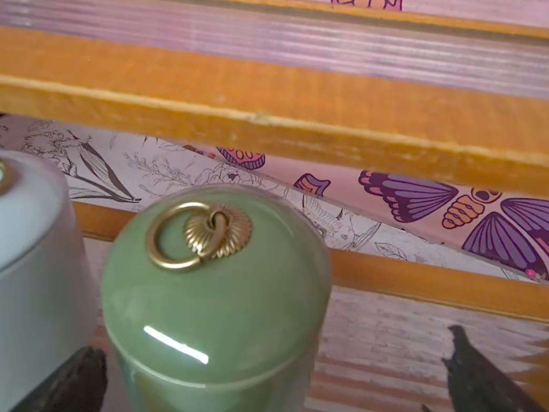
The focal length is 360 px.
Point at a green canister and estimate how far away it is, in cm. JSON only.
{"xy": [217, 279], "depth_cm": 10.1}
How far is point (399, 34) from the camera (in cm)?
12.5
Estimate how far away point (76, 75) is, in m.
0.072
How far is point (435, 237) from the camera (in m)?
0.489
